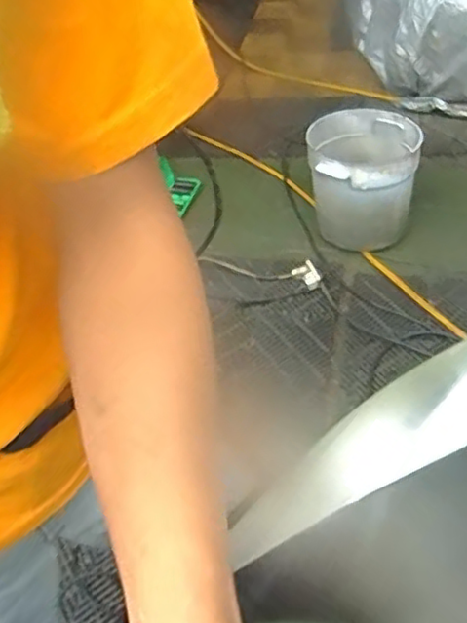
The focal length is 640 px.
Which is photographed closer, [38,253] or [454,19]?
[38,253]

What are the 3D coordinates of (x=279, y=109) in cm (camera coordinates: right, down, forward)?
(17.9, -80.1, 245.0)

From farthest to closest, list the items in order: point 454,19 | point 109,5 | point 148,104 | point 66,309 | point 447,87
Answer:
point 447,87 > point 454,19 > point 66,309 > point 148,104 > point 109,5

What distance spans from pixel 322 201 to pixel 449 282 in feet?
1.373

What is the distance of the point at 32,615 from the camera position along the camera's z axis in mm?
633

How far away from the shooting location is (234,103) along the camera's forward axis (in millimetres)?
2449

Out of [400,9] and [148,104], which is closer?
[148,104]

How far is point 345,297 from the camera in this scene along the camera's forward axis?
1701 mm

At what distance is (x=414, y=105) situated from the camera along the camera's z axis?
2.245m

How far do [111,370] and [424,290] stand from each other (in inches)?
58.25

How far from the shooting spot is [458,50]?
1967 millimetres

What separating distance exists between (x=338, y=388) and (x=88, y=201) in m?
1.254

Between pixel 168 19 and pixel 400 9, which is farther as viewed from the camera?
pixel 400 9

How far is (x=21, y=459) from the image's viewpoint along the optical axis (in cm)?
47.3

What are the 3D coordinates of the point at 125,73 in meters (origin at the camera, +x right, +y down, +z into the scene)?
(-0.047, -0.104, 0.271)

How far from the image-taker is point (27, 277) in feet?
1.315

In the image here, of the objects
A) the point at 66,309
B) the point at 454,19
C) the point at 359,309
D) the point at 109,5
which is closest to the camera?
the point at 109,5

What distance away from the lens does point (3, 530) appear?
508 millimetres

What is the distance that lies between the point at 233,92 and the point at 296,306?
1.270 meters

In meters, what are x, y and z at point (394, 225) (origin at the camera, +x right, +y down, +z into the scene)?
(0.435, -0.232, 1.687)

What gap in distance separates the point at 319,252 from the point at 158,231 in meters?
1.523

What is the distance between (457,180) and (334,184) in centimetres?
56.8

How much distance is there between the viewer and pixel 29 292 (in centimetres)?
40.4
